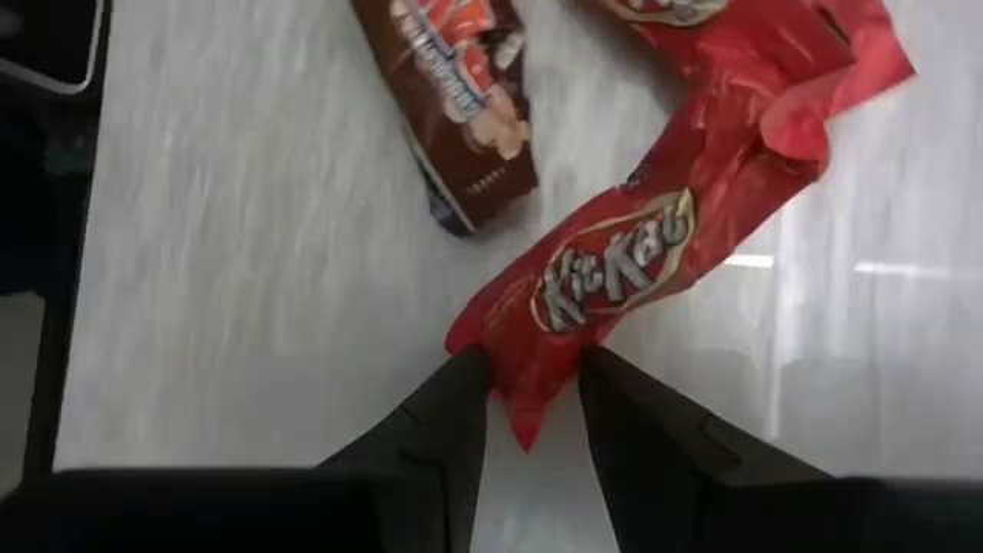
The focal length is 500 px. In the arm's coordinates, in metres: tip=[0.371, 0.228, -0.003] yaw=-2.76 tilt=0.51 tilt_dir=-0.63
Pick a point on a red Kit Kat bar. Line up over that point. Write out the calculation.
Red Kit Kat bar: at (630, 268)
Spot straight below the gripper: (539, 362)
Gap right in the picture: about 0.020 m
Gap up in the picture: about 0.019 m
Picture right, in the arm's axes = (cos(yaw), sin(yaw)) = (cos(-2.76), sin(-2.76)) = (-0.928, -0.372)
Picture up, in the arm's axes = (-sin(yaw), cos(yaw)) = (0.372, -0.928)
Move = gap right * picture right + gap up * picture up = 0.020 * (-0.928, -0.372) + 0.019 * (0.372, -0.928) = (-0.011, -0.025) m
Target = tip + move = (0.371, 0.228) + (-0.011, -0.025) = (0.360, 0.203) m
Length of the move = sqrt((-0.011)^2 + (-0.025)^2) = 0.027 m
Lined up to begin with (within 0.02 m)? 0.027 >= 0.02, so no
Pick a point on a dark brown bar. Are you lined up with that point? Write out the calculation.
Dark brown bar: at (447, 77)
Spot straight below the gripper: (539, 362)
Gap right in the picture: about -0.010 m
Gap up in the picture: about 0.051 m
Picture right, in the arm's axes = (cos(yaw), sin(yaw)) = (cos(-2.76), sin(-2.76)) = (-0.928, -0.372)
Picture up, in the arm's axes = (-sin(yaw), cos(yaw)) = (0.372, -0.928)
Move = gap right * picture right + gap up * picture up = -0.010 * (-0.928, -0.372) + 0.051 * (0.372, -0.928) = (0.028, -0.044) m
Target = tip + move = (0.371, 0.228) + (0.028, -0.044) = (0.399, 0.184) m
Length of the move = sqrt(0.028^2 + (-0.044)^2) = 0.052 m
Lined up (within 0.02 m)? 0.052 >= 0.02, so no
